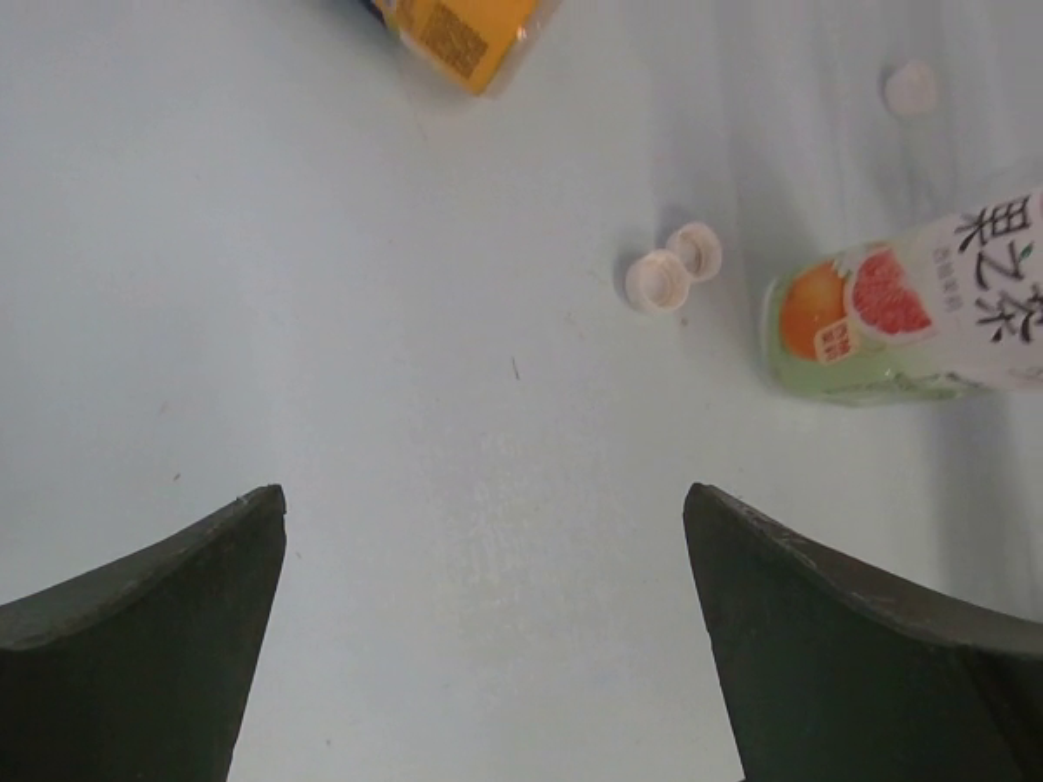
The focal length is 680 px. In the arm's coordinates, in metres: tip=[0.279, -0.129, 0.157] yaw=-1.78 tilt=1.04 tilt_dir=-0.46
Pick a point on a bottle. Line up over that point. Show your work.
Bottle: at (929, 313)
Where the gripper would land: (347, 500)
Error right in the image ~ 0.230 m
Error up in the image ~ 0.078 m
Image right, in the arm's axes = (cos(yaw), sin(yaw)) = (cos(-1.78), sin(-1.78)) = (-0.208, -0.978)
Image up, in the arm's axes = (-sin(yaw), cos(yaw)) = (0.978, -0.208)
Move = error right * image right + error up * image up = 0.230 * (-0.208, -0.978) + 0.078 * (0.978, -0.208) = (0.028, -0.241) m
Goal = tip + move = (0.279, -0.129) + (0.028, -0.241) = (0.307, -0.370) m
Distance to move = sqrt(0.028**2 + (-0.241)**2) = 0.243 m
Already lined up (within 0.02 m)? 0.243 >= 0.02, so no
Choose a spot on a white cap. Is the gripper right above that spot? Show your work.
White cap: at (692, 244)
Where the gripper would land: (347, 500)
Error right in the image ~ 0.185 m
Error up in the image ~ 0.137 m
Image right, in the arm's axes = (cos(yaw), sin(yaw)) = (cos(-1.78), sin(-1.78)) = (-0.208, -0.978)
Image up, in the arm's axes = (-sin(yaw), cos(yaw)) = (0.978, -0.208)
Move = error right * image right + error up * image up = 0.185 * (-0.208, -0.978) + 0.137 * (0.978, -0.208) = (0.096, -0.209) m
Goal = tip + move = (0.279, -0.129) + (0.096, -0.209) = (0.375, -0.338) m
Distance to move = sqrt(0.096**2 + (-0.209)**2) = 0.230 m
Lined up (within 0.02 m)? 0.230 >= 0.02, so no
